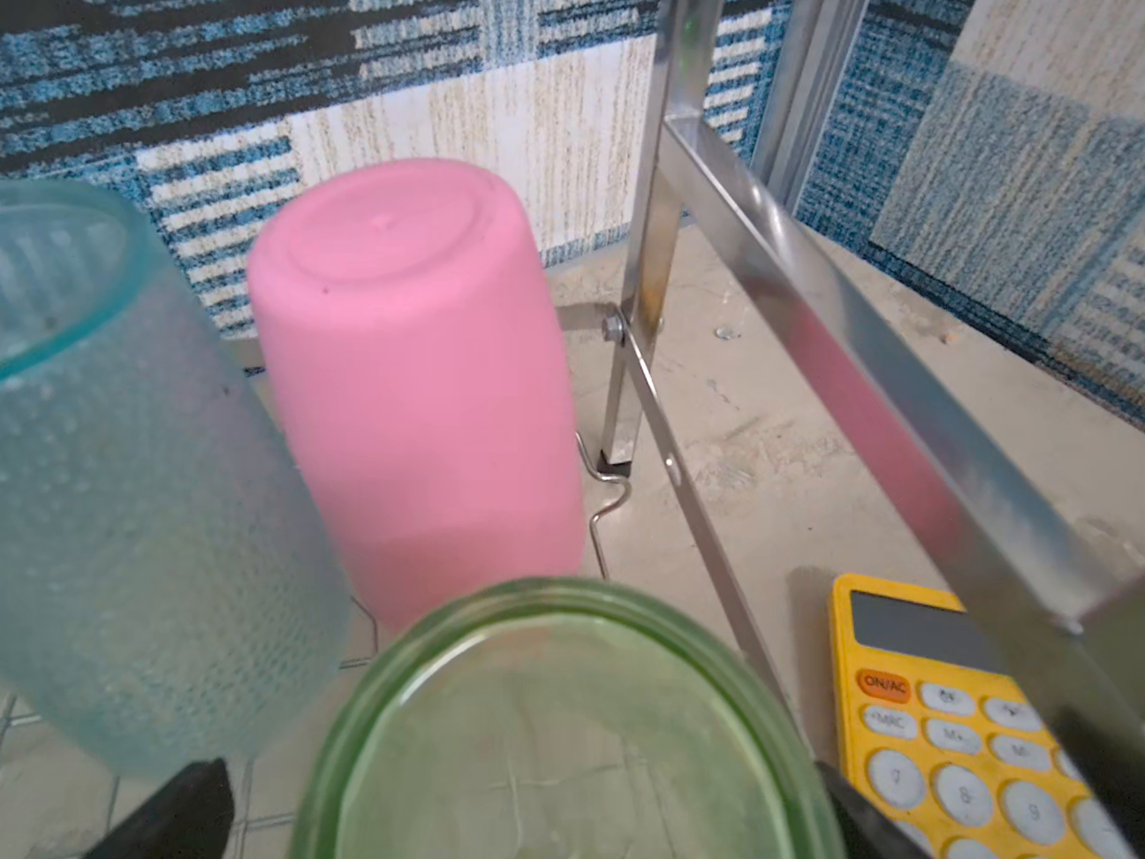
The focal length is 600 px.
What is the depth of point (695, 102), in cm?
16.4
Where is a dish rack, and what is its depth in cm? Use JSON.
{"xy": [1132, 662], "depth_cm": 6.5}
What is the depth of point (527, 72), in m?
0.34
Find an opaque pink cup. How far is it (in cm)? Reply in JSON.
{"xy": [402, 305], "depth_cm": 10.6}
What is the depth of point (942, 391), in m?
0.10
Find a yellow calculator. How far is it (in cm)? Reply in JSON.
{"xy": [950, 750], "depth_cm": 19.3}
